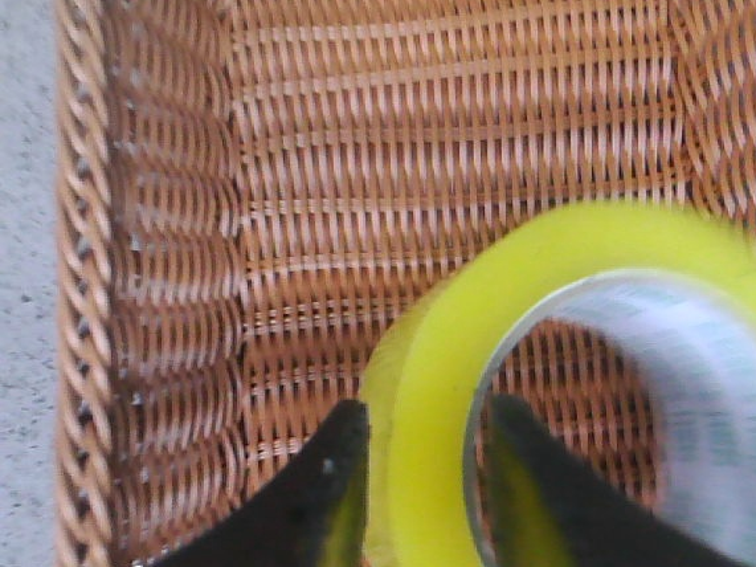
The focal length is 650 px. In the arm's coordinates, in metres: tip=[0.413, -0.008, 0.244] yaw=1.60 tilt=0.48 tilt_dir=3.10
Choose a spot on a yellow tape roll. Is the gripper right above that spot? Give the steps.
Yellow tape roll: pixel (724, 335)
Where the gripper would land: (416, 460)
Error right in the image ~ 0.074 m
Error up in the image ~ 0.029 m
Image right, in the arm's axes = (cos(yaw), sin(yaw)) = (cos(1.60), sin(1.60)) = (-0.029, 1.000)
Image up, in the arm's axes = (-sin(yaw), cos(yaw)) = (-1.000, -0.029)
Move = error right * image right + error up * image up = 0.074 * (-0.029, 1.000) + 0.029 * (-1.000, -0.029) = (-0.031, 0.073) m
Target = tip + move = (0.413, -0.008) + (-0.031, 0.073) = (0.382, 0.065) m
Length of the move = sqrt((-0.031)**2 + 0.073**2) = 0.079 m
Lined up (within 0.02 m)? 0.079 >= 0.02, so no
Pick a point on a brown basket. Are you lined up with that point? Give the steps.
Brown basket: pixel (281, 164)
Where the gripper would land: (416, 460)
Error right in the image ~ -0.047 m
Error up in the image ~ 0.090 m
Image right, in the arm's axes = (cos(yaw), sin(yaw)) = (cos(1.60), sin(1.60)) = (-0.029, 1.000)
Image up, in the arm's axes = (-sin(yaw), cos(yaw)) = (-1.000, -0.029)
Move = error right * image right + error up * image up = -0.047 * (-0.029, 1.000) + 0.090 * (-1.000, -0.029) = (-0.089, -0.050) m
Target = tip + move = (0.413, -0.008) + (-0.089, -0.050) = (0.324, -0.058) m
Length of the move = sqrt((-0.089)**2 + (-0.050)**2) = 0.102 m
Lined up (within 0.02 m)? 0.102 >= 0.02, so no
